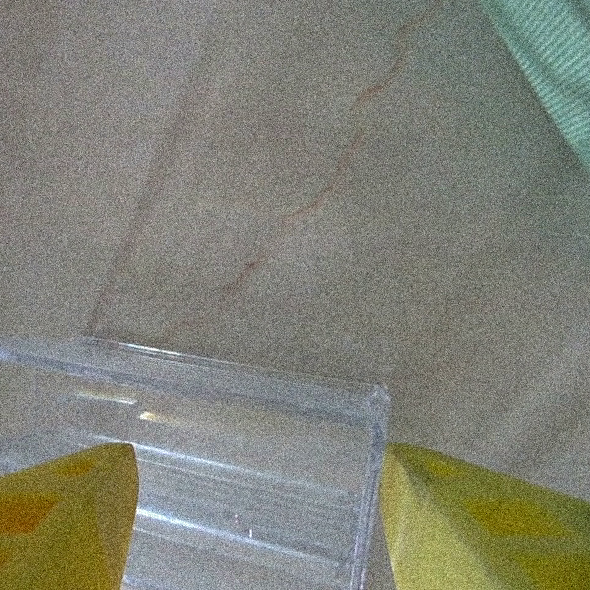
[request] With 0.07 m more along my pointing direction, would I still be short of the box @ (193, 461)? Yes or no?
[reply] No.
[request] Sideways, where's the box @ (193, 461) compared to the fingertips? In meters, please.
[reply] Left: 0.022 m.
